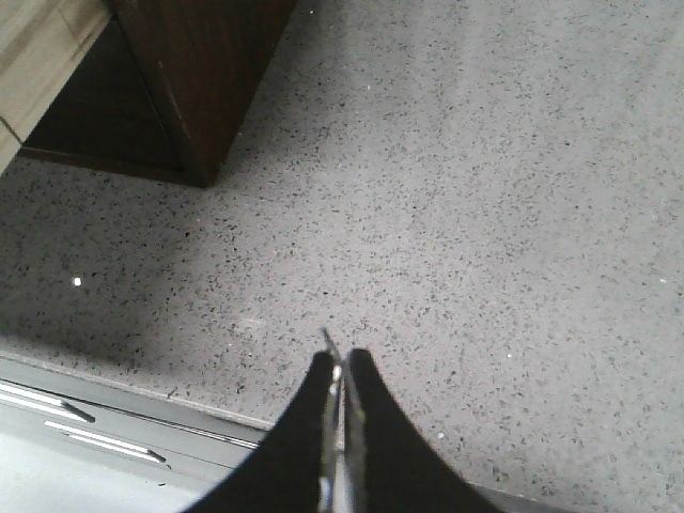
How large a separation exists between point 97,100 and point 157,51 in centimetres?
6.0

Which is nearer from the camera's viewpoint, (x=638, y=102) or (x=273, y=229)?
(x=273, y=229)

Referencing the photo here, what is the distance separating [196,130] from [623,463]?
10.42 inches

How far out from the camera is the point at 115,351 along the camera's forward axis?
0.889 ft

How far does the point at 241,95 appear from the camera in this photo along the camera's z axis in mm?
340

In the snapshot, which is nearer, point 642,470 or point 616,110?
point 642,470

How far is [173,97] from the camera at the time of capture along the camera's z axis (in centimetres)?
25.9

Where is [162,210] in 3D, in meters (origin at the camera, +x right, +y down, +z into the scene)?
(-0.110, -0.021, 0.316)

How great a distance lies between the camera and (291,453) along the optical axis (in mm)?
75

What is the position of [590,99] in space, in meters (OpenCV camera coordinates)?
(0.162, -0.097, 0.350)

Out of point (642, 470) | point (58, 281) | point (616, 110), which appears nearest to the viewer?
point (642, 470)

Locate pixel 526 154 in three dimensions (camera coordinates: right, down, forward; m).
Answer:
(0.113, -0.057, 0.329)

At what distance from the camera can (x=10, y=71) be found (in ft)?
0.594

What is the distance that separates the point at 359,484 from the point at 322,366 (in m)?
0.034

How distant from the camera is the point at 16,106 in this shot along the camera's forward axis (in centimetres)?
18.7

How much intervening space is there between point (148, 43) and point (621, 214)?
10.40 inches

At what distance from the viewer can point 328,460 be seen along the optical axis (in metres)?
0.075

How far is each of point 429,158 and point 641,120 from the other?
14.0 cm

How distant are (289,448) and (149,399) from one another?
0.691 ft

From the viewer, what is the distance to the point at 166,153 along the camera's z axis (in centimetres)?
30.0

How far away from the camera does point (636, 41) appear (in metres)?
0.381

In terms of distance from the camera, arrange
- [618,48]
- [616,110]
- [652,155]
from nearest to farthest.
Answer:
[652,155], [616,110], [618,48]

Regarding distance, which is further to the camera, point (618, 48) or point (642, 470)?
point (618, 48)
